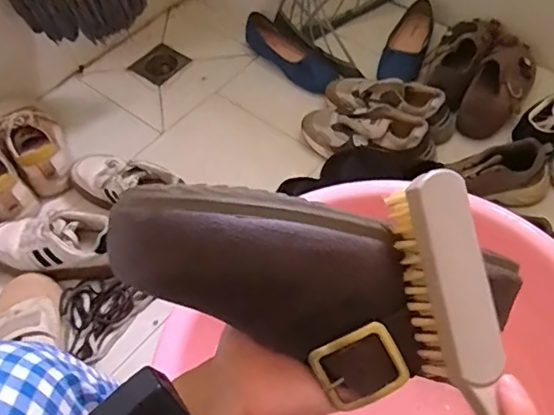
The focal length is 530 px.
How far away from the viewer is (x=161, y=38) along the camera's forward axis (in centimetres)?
128.9

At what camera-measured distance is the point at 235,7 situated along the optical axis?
1217 millimetres

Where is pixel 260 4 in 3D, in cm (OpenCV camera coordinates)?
(-3.5, -45.1, 119.2)

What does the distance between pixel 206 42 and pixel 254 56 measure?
0.422ft

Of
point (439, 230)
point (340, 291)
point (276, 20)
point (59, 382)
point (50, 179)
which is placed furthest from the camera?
point (276, 20)

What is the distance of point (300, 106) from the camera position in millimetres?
1080

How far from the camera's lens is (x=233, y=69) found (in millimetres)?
1174

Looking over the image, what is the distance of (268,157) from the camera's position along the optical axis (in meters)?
1.016

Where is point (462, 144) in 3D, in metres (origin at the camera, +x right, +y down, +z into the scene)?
(0.360, -0.123, 1.006)

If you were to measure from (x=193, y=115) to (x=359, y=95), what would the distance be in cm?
34.5

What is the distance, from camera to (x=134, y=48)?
50.32 inches

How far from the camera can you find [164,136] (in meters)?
1.075

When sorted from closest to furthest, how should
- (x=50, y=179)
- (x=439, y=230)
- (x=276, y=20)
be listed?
(x=439, y=230), (x=50, y=179), (x=276, y=20)

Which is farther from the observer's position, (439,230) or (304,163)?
(304,163)

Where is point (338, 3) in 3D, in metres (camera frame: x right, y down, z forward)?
(0.136, -0.452, 1.173)

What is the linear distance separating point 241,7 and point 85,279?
69.3 centimetres

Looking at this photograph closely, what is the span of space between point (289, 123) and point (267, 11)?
12.16 inches

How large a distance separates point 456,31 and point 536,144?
1.193ft

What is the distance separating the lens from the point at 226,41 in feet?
3.978

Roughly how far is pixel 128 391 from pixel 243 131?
85.3 cm

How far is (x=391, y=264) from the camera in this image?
27.1 centimetres

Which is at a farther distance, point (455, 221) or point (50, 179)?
point (50, 179)

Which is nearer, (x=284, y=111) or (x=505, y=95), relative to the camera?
(x=505, y=95)
